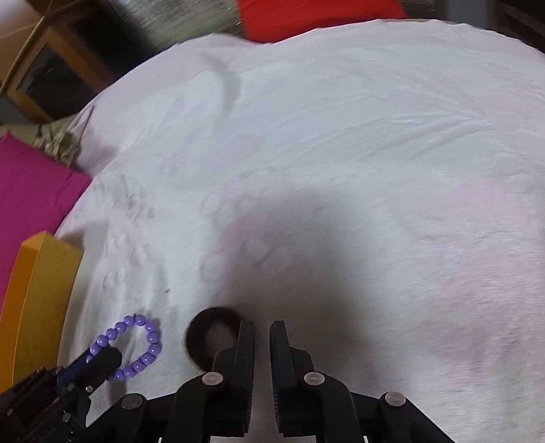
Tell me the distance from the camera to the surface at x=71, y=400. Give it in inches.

3.7 inches

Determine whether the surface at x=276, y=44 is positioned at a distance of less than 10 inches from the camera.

no

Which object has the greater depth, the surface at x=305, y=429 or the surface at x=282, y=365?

the surface at x=282, y=365

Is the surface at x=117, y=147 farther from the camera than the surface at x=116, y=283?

yes

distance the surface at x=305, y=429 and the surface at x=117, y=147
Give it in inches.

22.7 inches

